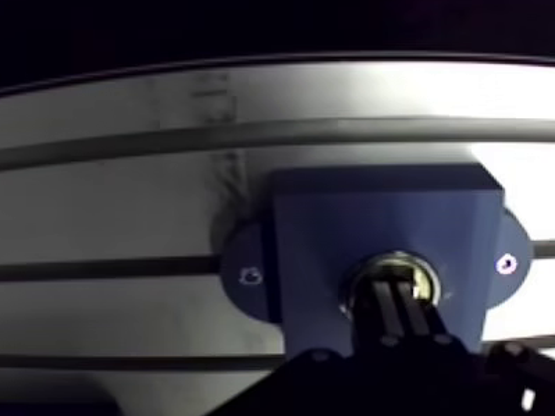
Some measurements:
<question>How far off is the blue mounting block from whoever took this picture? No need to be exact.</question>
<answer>About 0.17 m from the camera.</answer>
